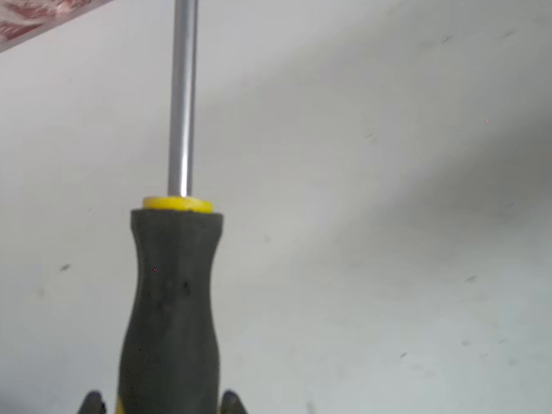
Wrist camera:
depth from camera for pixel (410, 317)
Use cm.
31.8
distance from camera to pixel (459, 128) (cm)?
39.1
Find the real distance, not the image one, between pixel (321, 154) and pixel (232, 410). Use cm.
29.8
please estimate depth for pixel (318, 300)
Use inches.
12.4
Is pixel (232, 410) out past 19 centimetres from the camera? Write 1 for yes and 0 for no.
0
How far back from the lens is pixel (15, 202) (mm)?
316
